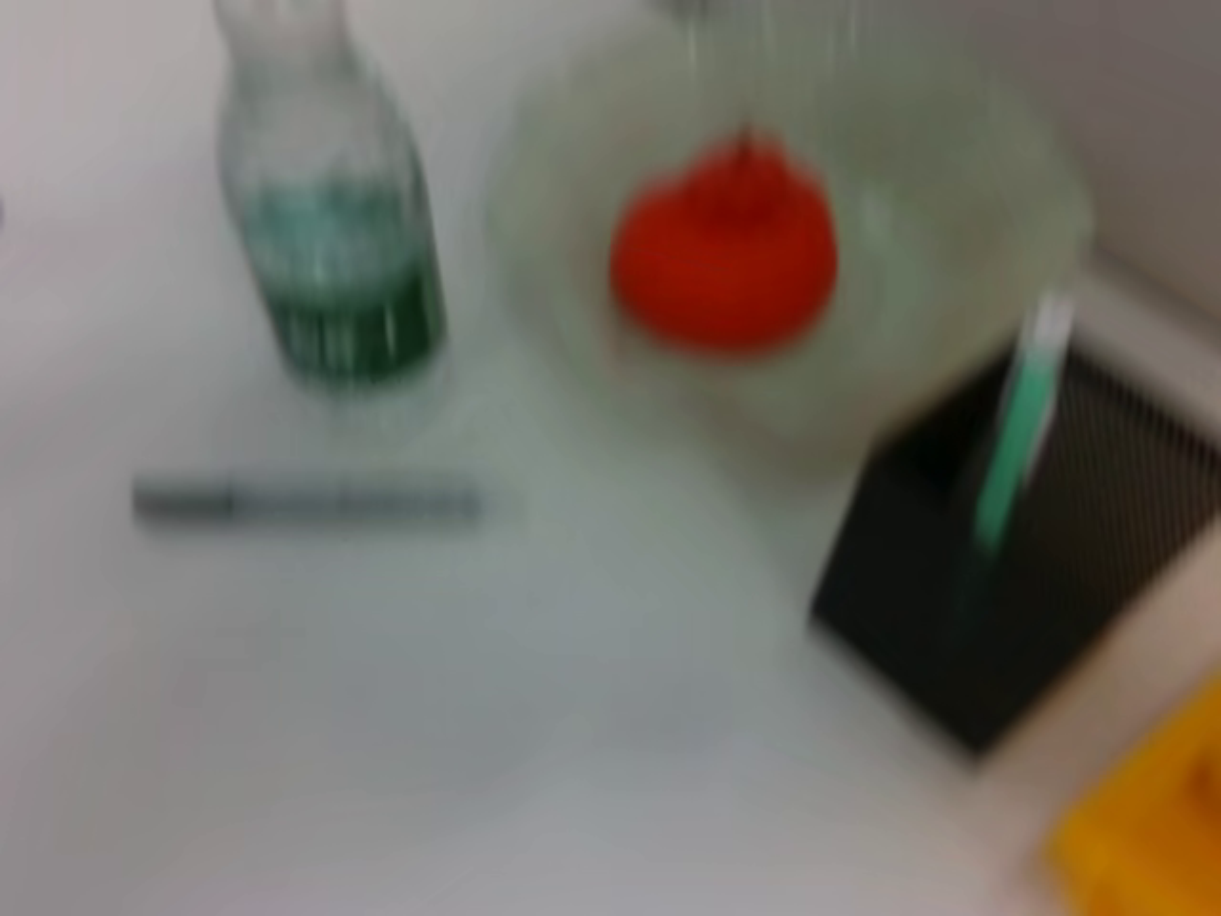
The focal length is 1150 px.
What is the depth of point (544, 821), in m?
0.342
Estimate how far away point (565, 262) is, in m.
0.431
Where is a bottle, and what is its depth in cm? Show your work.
Position in the image: (319, 161)
Opposite edges: (231, 211), (420, 165)
Span in pixels = sqrt((420 - 231)^2 + (211 - 165)^2) = 195 px
True span: about 5.5 cm
Depth = focal length * true span / span in pixels = 1150 * 5.5 / 195 = 32.4 cm
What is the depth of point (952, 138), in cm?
45.9
